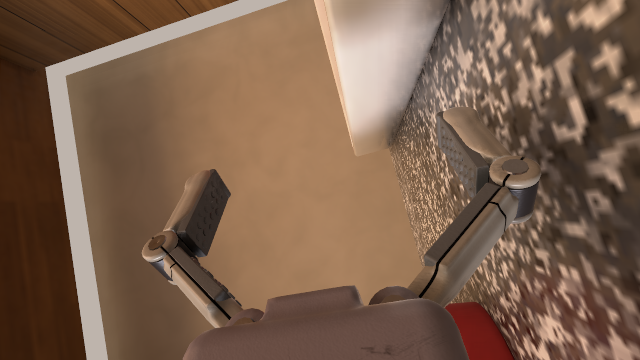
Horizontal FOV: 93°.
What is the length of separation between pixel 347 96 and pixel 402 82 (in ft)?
0.138

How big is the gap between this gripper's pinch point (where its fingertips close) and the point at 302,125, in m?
2.306

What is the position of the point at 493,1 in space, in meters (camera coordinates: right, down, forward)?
(0.065, -0.067, 0.114)

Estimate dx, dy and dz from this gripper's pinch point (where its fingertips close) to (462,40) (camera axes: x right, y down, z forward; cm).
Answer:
(6.7, -5.7, 1.8)

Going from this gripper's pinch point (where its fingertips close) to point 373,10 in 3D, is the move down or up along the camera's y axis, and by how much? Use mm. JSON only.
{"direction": "up", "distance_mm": 65}

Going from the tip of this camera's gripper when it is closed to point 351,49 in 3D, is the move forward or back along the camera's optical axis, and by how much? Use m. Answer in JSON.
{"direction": "forward", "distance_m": 0.035}

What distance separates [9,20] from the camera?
1.888 metres

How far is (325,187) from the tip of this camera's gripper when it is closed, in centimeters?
219.6

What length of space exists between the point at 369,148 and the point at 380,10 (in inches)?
12.45

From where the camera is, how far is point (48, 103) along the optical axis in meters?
2.438

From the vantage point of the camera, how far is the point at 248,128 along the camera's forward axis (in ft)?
8.058

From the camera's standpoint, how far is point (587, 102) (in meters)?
0.083

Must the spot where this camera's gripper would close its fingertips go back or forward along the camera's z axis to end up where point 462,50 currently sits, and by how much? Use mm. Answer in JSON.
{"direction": "forward", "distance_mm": 21}

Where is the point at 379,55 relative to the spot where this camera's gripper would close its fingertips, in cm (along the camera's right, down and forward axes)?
(3.3, -6.2, 4.9)

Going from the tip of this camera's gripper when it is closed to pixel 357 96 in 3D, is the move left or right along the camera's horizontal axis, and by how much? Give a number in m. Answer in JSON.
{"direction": "right", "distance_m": 0.027}

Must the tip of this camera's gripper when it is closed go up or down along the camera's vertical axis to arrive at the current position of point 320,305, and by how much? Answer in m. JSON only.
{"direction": "down", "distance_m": 0.036}

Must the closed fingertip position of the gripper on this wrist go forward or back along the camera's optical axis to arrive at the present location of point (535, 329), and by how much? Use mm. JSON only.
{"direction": "forward", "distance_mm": 21}

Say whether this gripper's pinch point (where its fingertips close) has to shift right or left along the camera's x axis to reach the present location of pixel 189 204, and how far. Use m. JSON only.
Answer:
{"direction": "left", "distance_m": 0.050}

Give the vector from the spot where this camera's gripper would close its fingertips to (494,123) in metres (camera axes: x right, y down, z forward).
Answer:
(0.077, -0.015, 0.008)

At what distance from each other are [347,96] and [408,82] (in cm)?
4.8
